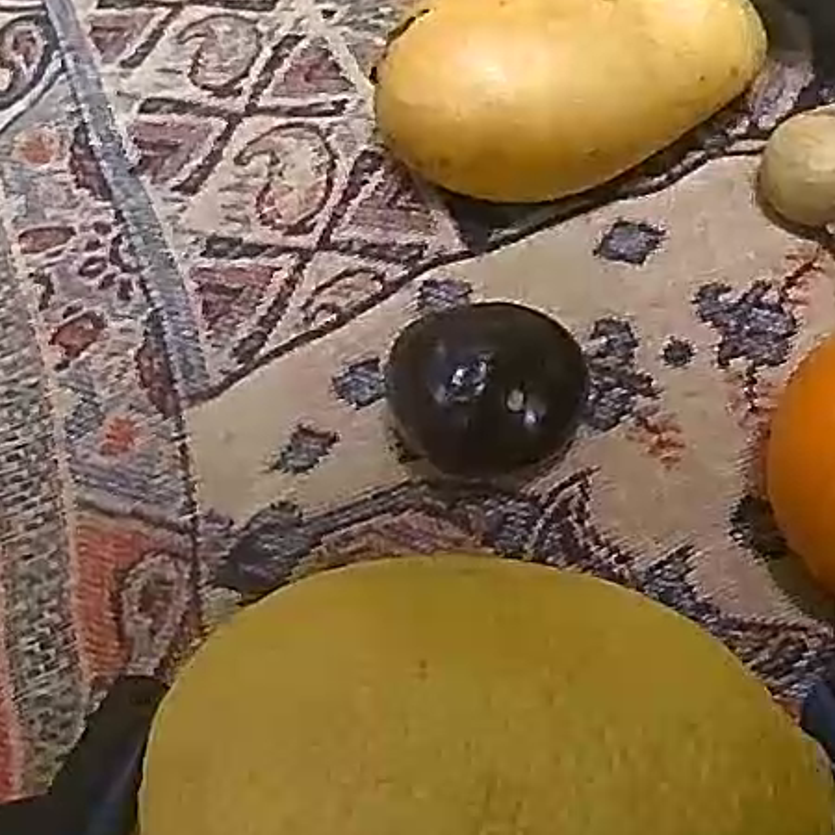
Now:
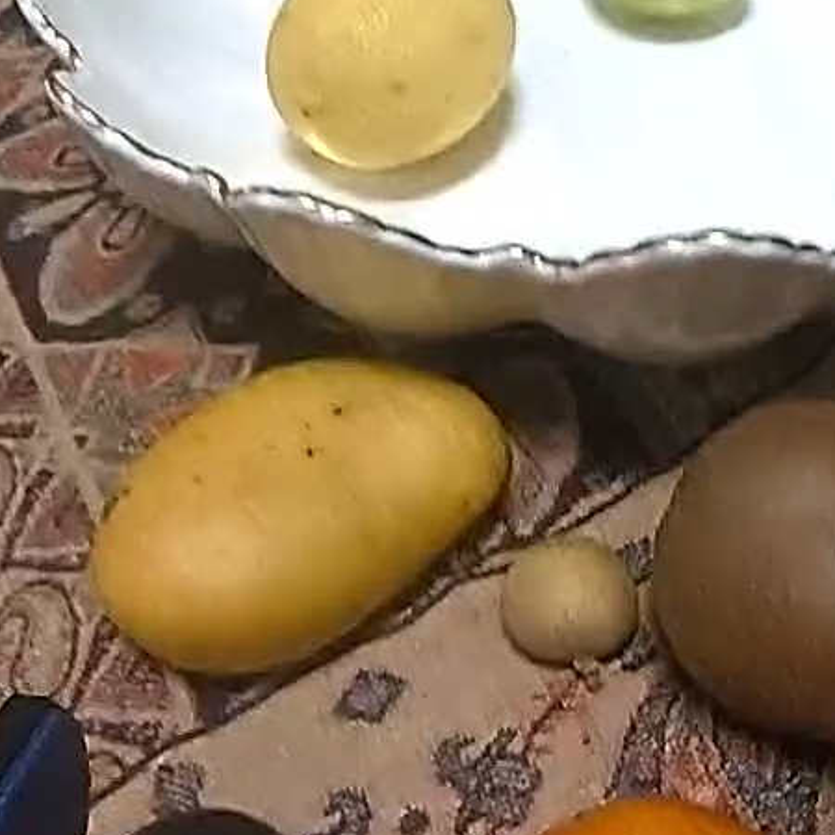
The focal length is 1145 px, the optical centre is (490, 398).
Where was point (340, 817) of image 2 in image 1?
[606, 341]
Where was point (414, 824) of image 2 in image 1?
[678, 354]
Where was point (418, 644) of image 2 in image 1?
[674, 204]
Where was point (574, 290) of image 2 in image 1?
out of view
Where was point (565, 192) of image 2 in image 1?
out of view
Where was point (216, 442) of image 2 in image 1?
out of view
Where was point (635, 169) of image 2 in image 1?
out of view
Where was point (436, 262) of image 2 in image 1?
out of view
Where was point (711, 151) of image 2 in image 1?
out of view
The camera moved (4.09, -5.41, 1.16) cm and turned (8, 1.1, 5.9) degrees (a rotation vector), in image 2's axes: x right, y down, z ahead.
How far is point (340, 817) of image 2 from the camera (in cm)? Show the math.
Match in image 1: (606, 341)
Lens distortion: too large to triangulate
Depth by eye ≈ 18.0 cm
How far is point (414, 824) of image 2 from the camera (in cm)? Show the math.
Match in image 1: (678, 354)
Lens distortion: too large to triangulate
Depth by eye ≈ 17.9 cm
